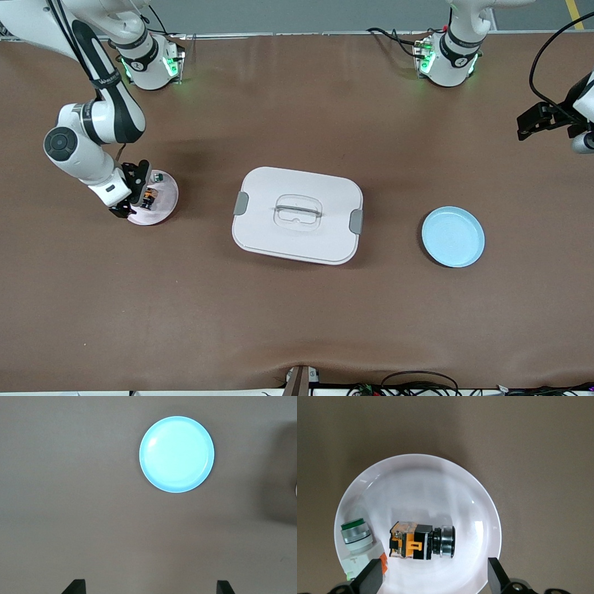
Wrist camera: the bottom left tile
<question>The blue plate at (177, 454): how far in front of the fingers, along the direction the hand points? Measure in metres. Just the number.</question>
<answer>0.415</answer>
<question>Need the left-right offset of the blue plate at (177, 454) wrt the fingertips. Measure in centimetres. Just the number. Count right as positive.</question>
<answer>4.2</answer>
